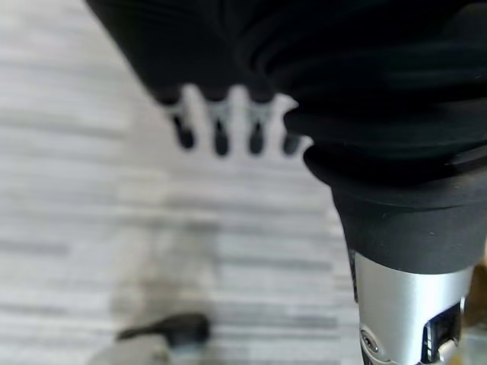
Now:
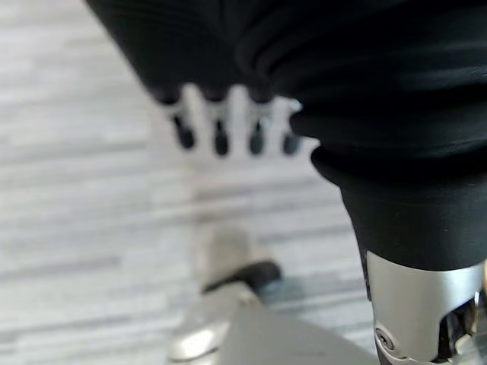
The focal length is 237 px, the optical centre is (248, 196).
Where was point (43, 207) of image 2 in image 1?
[3, 178]
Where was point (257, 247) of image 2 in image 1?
[210, 269]
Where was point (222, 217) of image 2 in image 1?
[184, 227]
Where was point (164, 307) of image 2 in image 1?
[102, 309]
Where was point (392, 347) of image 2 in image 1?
on the gripper
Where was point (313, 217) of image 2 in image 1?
[275, 246]
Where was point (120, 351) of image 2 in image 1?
[46, 344]
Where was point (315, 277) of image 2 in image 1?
[262, 308]
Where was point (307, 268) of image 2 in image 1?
[257, 298]
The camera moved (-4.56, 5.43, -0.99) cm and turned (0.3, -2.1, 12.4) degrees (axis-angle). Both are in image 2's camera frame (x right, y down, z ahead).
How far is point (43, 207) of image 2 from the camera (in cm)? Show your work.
Same point in image 1: (3, 178)
Lens distortion: small
Corrected for the turn = (3, 178) rotated by (-0.3, 2.1, -12.4) degrees = (22, 230)
Disparity in y = 230 - 207 = 23 px
Pixels from centre = 230 - 196 = 34 px
Depth = (focal length * move down - pixels from centre * move ahead) / disparity = (237 * 5.43 - 34 * (-0.99)) / 23 = (1286.91 - (-33.66)) / 23 = 1320.57 / 23 = 57.4 cm
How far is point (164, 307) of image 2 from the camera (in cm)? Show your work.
Same point in image 1: (102, 309)
Lens distortion: small
Corrected for the turn = (102, 309) rotated by (-0.3, 2.1, -12.4) degrees = (140, 336)
Disparity in y = 336 - 307 = 29 px
Pixels from centre = 336 - 196 = 140 px
Depth = (focal length * move down - pixels from centre * move ahead) / disparity = (237 * 5.43 - 140 * (-0.99)) / 29 = (1286.91 - (-138.6)) / 29 = 1425.51 / 29 = 49.2 cm
